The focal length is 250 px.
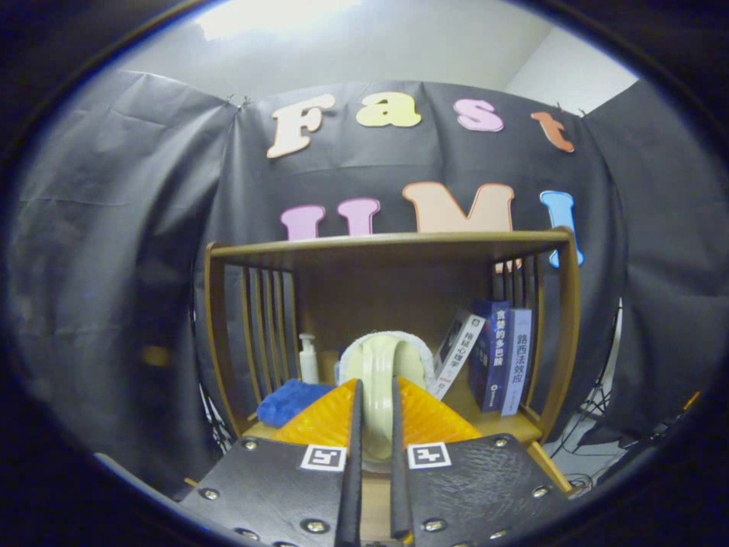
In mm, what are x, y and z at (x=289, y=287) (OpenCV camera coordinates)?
(-205, 41, 660)

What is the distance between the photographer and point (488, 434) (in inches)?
12.28

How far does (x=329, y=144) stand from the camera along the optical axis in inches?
28.63

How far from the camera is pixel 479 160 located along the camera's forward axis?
0.66 m

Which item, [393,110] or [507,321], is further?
[393,110]

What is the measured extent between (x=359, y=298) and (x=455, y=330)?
0.27 meters

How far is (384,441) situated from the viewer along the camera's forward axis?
9.7 centimetres

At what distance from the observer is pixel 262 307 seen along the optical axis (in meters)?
0.49

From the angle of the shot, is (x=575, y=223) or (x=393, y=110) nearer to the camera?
(x=575, y=223)

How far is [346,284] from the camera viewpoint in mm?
672

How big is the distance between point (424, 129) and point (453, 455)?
901mm

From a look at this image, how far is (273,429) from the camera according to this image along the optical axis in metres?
0.37

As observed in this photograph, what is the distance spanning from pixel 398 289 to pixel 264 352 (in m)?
0.38

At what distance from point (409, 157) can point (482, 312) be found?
555 mm

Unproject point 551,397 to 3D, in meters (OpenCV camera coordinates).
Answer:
(0.296, 0.223, 0.264)

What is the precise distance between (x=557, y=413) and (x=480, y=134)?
92.2 centimetres

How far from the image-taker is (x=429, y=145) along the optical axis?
0.68m

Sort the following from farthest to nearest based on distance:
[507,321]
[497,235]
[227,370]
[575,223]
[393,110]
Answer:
[393,110] → [575,223] → [507,321] → [227,370] → [497,235]

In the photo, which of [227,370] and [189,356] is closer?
[227,370]

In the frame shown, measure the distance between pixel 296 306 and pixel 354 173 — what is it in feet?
1.56

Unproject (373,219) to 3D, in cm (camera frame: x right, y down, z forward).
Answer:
(2.3, -17.4, 68.3)

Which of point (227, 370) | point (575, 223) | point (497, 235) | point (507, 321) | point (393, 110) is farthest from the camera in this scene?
point (393, 110)

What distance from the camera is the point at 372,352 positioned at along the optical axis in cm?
14.7
